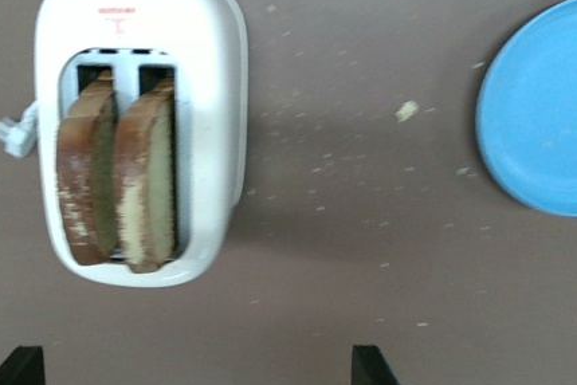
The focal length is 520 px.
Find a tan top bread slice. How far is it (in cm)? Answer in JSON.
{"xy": [86, 133], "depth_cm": 29.4}
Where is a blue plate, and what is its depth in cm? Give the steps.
Location: (566, 114)
Edges: (566, 2), (566, 215)
Span in the image = 215 - 2 = 213 px
Actual span ~ 19.2 cm
Depth = focal length * actual span / span in the image = 520 * 19.2 / 213 = 46.9 cm
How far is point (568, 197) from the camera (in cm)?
48.1
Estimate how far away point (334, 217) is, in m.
0.518
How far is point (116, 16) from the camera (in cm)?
32.5
